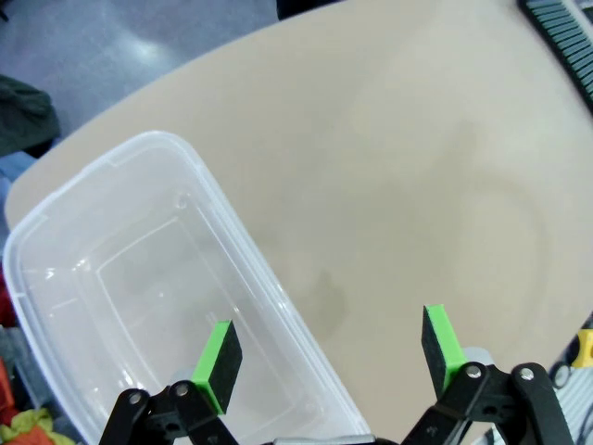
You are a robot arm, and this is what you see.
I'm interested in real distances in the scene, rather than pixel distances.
- straight-line distance pixel (250,286) to pixel (120,167): 0.170 m
- straight-line distance pixel (192,57) to pixel (517,165): 1.455 m
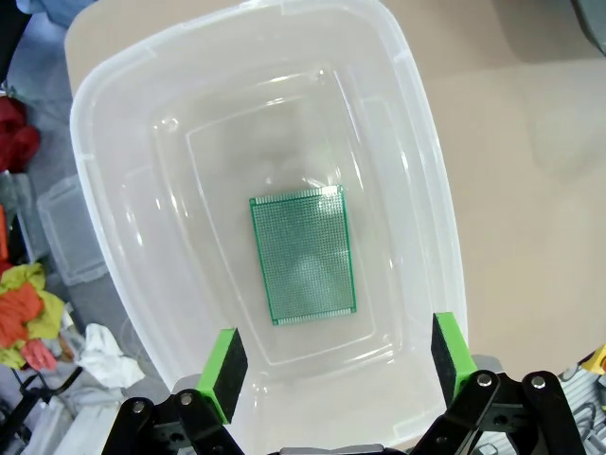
- straight-line distance pixel (133,303) to pixel (335,285): 0.181 m
- straight-line distance pixel (240,178) to pixel (258,227): 0.044 m
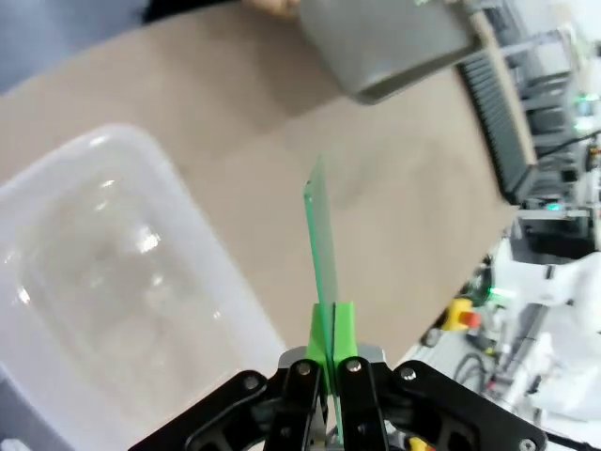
- straight-line distance the box near (95,283) to pixel (423,224): 0.490 m
- straight-line distance pixel (92,410) to pixel (473,132): 0.807 m
